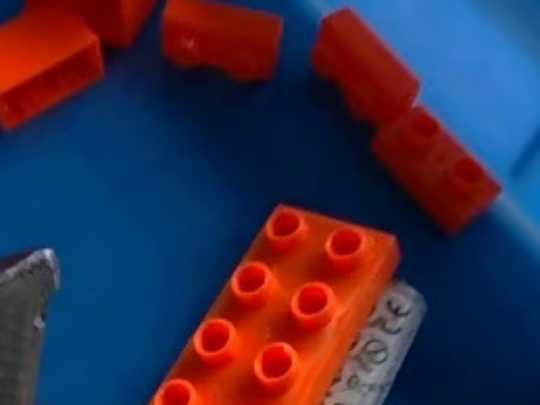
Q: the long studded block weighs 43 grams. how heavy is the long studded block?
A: it weighs 43 grams.
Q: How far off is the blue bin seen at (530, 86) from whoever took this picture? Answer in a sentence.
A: The estimated depth of the blue bin seen at (530, 86) from the camera is 18 cm.
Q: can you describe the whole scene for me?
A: a long orange-red block with round hollow studs sits near the bottom, with a few smaller blocks of a similar colour scattered along the top and right. everything is on a blue surface that looks like a bin. a dull grey piece pokes in at the left edge, and a pale translucent piece with dark markings sits next to the long block.
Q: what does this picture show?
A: a bunch of red-orange toy building blocks lying on a blue surface that looks like the inside of a bin.
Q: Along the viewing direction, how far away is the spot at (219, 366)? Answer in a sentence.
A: Looking through the camera, the spot at (219, 366) is about 16 cm away.
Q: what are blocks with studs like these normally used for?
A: building things by snapping them together
